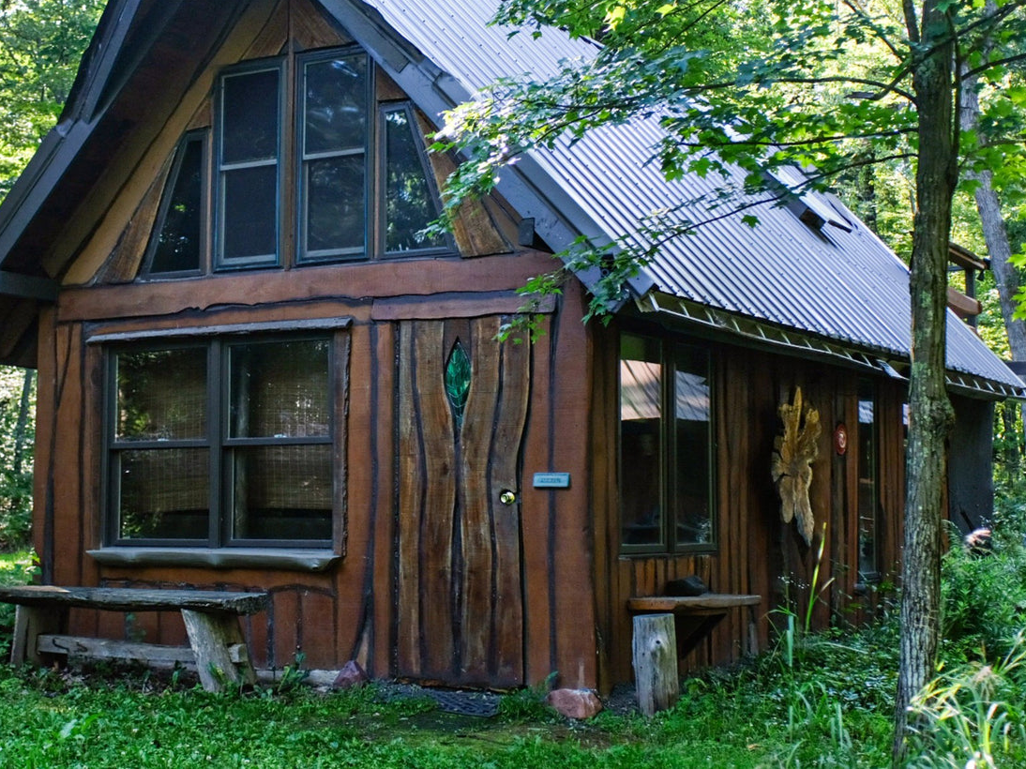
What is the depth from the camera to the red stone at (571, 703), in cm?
875.0
